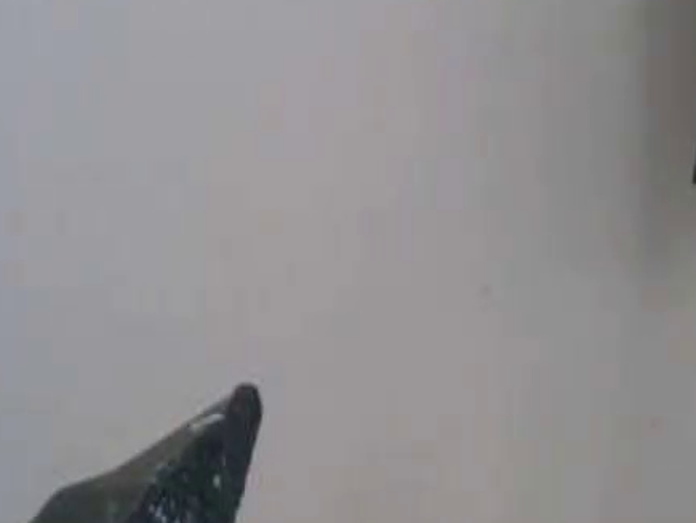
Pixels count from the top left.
Find the depth of point (624,186). (Unit: cm) No need to be exact. Write numbers in words.
forty-six centimetres
Need depth of point (164,16) from the camera. (Unit: cm) No need to be exact. Write numbers in words.
forty-four centimetres
Point (607,168) from point (152,253), distance, in cm? No need to be exact. Write numbers in words.
twenty-seven centimetres
From where this photo was taken, how far away is point (152,253), in cm? No need to be exact. Write numbers in words.
forty-eight centimetres
